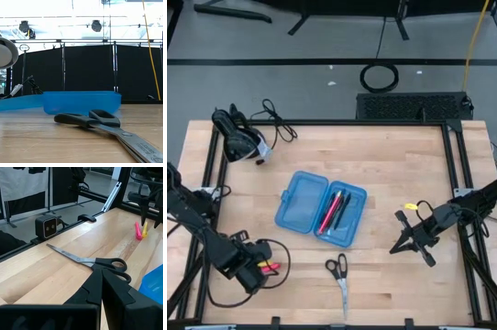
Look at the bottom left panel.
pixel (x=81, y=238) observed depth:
381 mm
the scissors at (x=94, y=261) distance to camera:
301 mm
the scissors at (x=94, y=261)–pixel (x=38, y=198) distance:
2128 mm
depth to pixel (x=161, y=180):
394 mm
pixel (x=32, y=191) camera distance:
2033 mm
